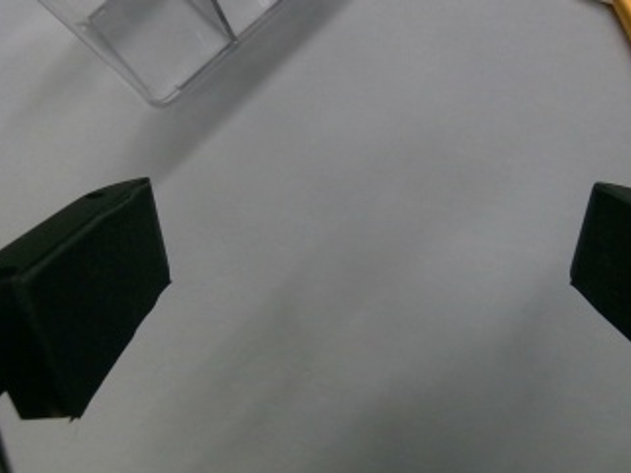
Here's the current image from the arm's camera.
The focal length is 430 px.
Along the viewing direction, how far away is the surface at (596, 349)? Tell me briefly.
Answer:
142 millimeters, roughly.
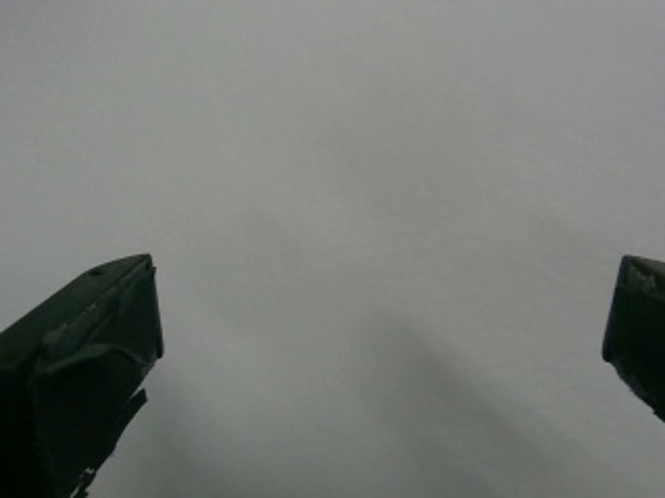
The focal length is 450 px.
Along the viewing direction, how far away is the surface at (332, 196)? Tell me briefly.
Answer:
176 millimeters, roughly.
